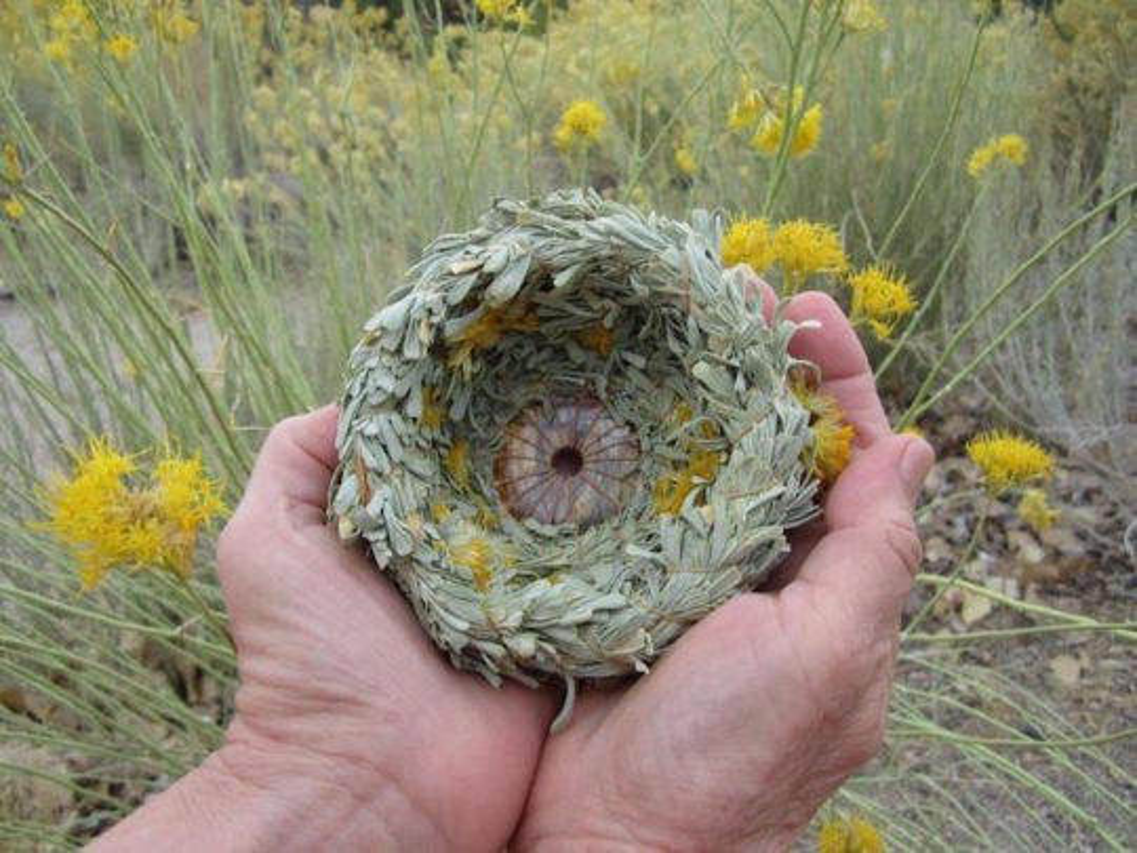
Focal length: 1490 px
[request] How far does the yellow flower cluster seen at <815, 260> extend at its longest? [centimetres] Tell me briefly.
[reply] 6.8 centimeters or so.
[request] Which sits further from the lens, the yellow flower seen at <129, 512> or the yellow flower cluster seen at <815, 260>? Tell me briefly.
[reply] Farther: the yellow flower cluster
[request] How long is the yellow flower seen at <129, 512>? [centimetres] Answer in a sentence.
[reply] I'd say 5.1 centimeters.
